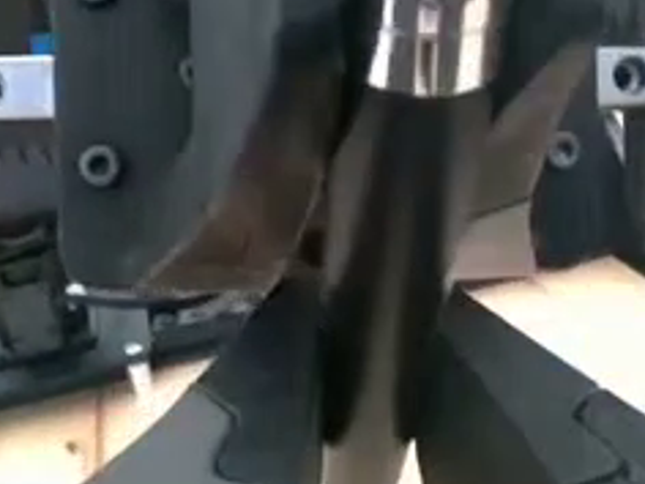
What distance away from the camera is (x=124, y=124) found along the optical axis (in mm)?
100

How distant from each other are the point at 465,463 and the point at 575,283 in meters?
0.489

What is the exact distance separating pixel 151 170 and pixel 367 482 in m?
0.042

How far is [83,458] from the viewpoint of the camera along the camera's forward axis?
1.481 feet

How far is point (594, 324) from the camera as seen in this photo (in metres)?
0.501

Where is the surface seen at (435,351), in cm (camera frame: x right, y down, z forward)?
(1.1, 1.1, 8.9)

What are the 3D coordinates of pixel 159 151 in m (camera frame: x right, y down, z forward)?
(-0.018, -0.010, 0.097)

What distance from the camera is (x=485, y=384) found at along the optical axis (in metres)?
0.078

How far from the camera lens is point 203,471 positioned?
63mm

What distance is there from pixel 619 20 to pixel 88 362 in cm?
40.4

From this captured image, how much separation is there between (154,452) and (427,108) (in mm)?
33

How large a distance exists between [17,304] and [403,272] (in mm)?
460

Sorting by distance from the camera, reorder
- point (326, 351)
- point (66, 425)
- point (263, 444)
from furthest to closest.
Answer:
point (66, 425)
point (326, 351)
point (263, 444)

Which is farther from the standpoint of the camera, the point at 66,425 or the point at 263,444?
the point at 66,425

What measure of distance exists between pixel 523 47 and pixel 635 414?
0.030 m

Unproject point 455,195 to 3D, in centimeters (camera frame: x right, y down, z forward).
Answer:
(1.1, -0.4, 7.5)

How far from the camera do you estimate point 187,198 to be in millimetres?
90

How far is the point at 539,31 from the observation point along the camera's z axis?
0.229 ft

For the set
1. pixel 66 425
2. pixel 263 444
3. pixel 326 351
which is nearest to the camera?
pixel 263 444

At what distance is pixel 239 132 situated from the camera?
0.076 m

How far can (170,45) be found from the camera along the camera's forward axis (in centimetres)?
9.5

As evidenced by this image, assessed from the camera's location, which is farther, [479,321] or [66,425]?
[66,425]
